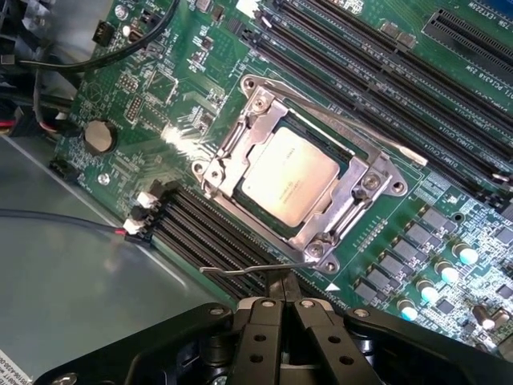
Check whether the cpu measures more than 4 inches from side to side.
no
Need depth of the cpu from the camera. (Unit: inches) Just the number.
6.5
distance from camera to the socket lever (inches)? Just the number.
7.5
